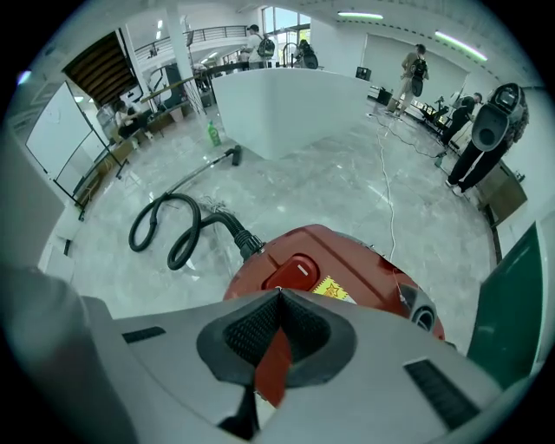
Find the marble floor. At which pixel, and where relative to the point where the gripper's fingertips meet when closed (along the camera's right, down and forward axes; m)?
[348,187], offset (0.438, -0.289, 0.663)

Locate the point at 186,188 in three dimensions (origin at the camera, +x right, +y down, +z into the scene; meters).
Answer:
(-0.693, -0.265, 0.823)

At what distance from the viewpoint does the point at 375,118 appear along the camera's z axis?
1.612m

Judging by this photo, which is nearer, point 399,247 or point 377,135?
point 399,247

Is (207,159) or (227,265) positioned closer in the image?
(227,265)

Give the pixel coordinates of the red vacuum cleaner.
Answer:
(351, 260)

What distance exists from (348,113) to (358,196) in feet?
3.251

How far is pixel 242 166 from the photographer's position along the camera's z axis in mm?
890

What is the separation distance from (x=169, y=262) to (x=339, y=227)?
862mm

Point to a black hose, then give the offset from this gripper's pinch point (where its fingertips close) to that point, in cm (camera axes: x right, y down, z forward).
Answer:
[197,223], offset (-38.2, -5.9, 44.7)

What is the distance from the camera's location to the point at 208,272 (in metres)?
0.551

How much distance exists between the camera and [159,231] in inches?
26.05

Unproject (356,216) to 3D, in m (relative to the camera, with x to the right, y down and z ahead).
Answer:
(0.421, -0.046, 0.668)

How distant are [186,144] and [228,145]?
682 millimetres

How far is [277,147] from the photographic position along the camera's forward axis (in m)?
0.832

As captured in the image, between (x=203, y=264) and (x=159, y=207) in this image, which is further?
(x=159, y=207)

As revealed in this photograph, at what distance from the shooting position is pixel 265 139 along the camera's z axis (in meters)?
0.766

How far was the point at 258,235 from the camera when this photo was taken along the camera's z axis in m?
0.632

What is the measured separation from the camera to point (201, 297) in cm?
50.0

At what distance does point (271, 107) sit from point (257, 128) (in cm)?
18.9
